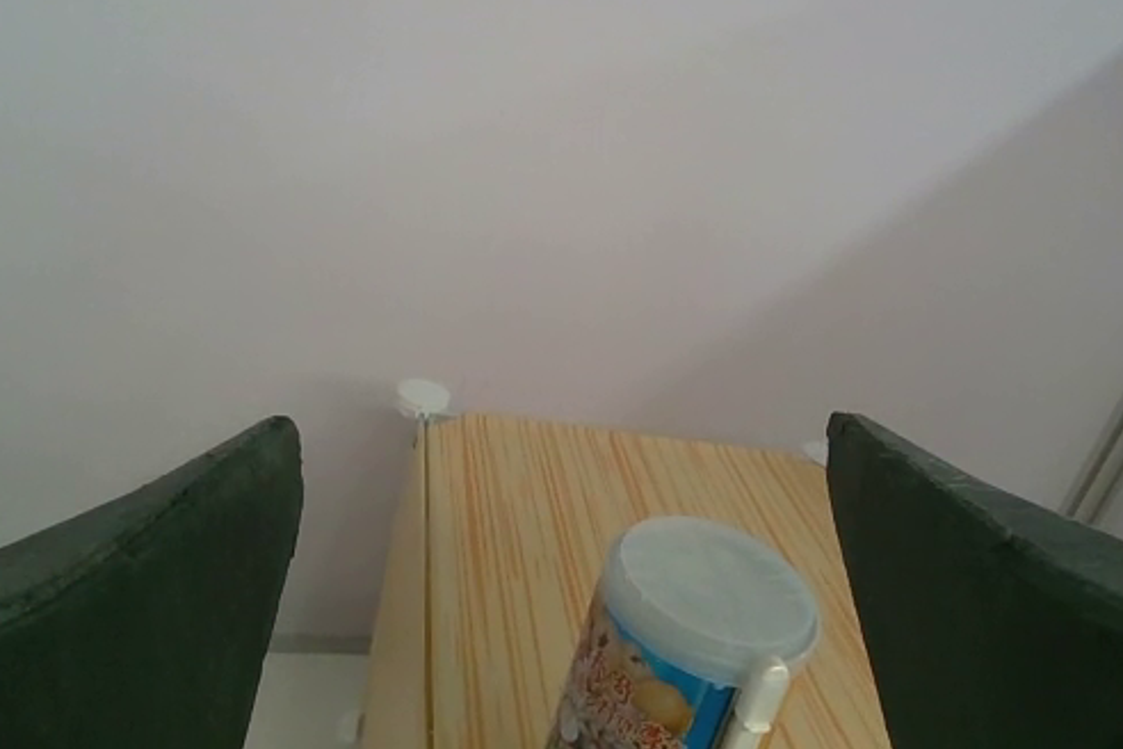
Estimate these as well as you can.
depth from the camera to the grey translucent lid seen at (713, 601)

Somewhere near 250 millimeters.

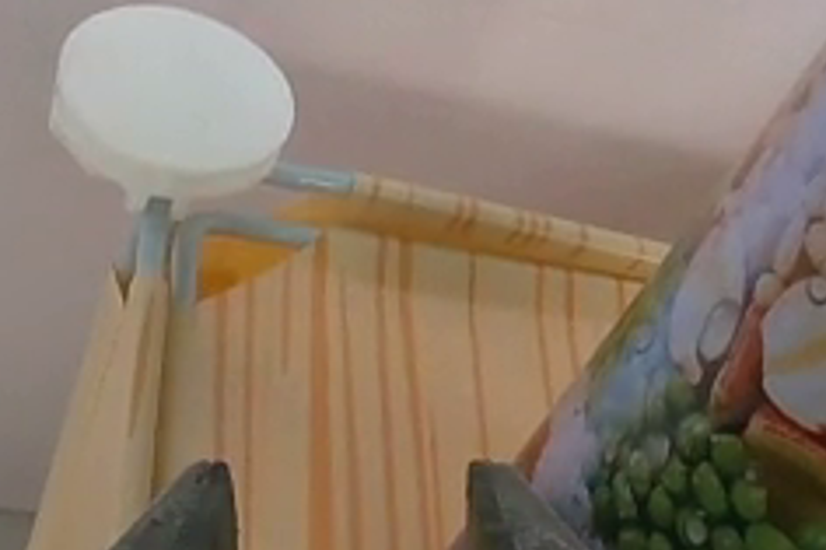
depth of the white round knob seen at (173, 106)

Somewhere near 203 millimeters.

